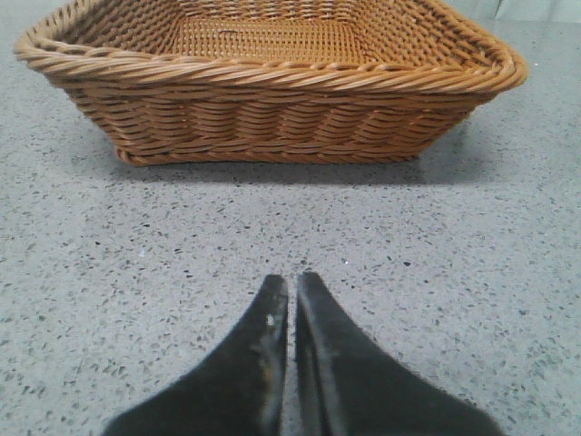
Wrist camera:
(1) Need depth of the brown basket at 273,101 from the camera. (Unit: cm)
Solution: approximately 20.2 centimeters
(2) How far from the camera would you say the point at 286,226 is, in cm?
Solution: approximately 20.8 centimeters
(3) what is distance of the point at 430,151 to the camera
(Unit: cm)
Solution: approximately 27.7 centimeters
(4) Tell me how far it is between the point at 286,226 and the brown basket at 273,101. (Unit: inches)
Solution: approximately 2.3 inches
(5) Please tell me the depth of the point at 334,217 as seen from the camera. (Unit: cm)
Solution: approximately 21.6 centimeters
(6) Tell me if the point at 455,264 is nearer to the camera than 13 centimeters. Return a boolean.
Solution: false
